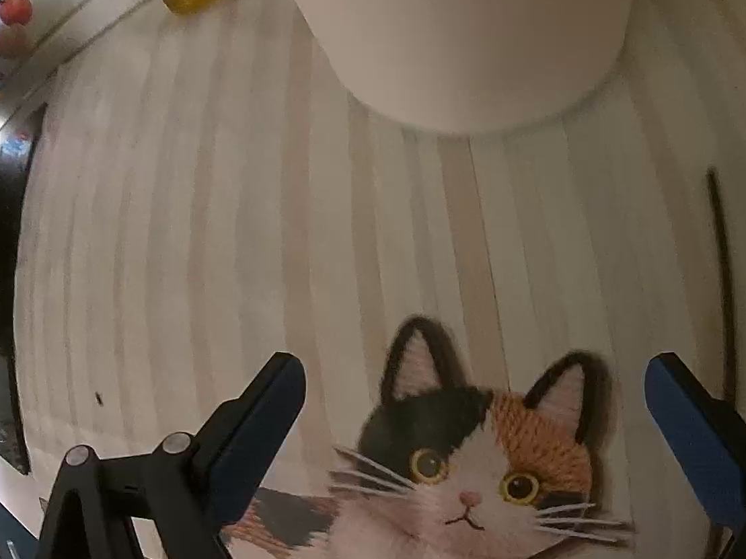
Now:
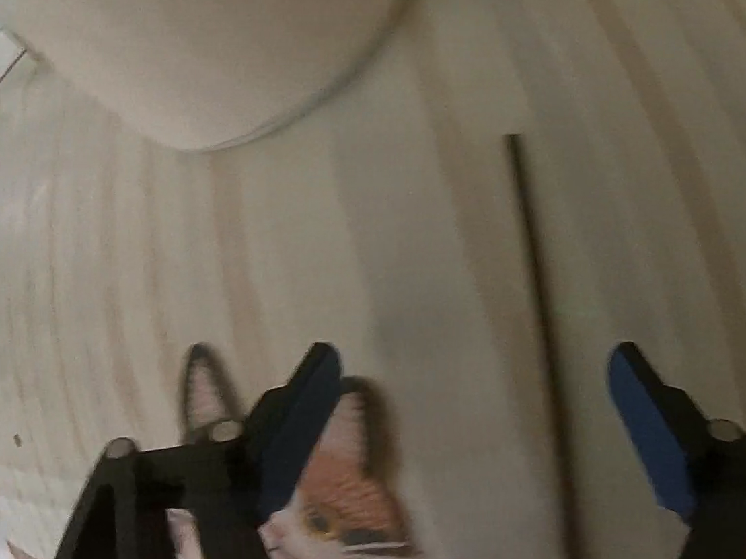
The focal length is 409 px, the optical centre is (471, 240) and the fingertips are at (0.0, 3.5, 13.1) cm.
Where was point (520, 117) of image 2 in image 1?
[714, 158]
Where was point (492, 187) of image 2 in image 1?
[697, 212]
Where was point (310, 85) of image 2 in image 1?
[555, 103]
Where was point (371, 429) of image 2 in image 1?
[588, 399]
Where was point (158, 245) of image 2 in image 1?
[372, 217]
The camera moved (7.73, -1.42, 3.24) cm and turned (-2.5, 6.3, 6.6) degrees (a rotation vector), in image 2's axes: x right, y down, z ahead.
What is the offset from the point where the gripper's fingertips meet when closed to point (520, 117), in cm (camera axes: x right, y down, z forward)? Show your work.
In image 1: (714, 158)
Lens distortion: too large to triangulate
Depth by eye ≈ 15.6 cm
Right of the camera ≈ 2.0 cm
Down from the camera ≈ -4.9 cm
From the fingertips = (right, down, depth) − fingertips = (2.0, -4.9, 15.6) − (0.0, 3.5, 13.1) = (2.0, -8.4, 2.5) cm
Between the fingers? no
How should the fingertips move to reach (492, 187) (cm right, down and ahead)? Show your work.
In image 1: (697, 212)
Lens distortion: too large to triangulate
Depth by eye ≈ 15.2 cm
Right of the camera = (x − centre x) × depth ÷ focal length = (492 − 471) × 15.2 ÷ 409 = 0.8 cm
Down from the camera = (y − centre y) × depth ÷ focal length = (187 − 240) × 15.2 ÷ 409 = -2.0 cm
From the fingertips = (right, down, depth) − fingertips = (0.8, -2.0, 15.2) − (0.0, 3.5, 13.1) = (0.8, -5.5, 2.1) cm
Between the fingers? no
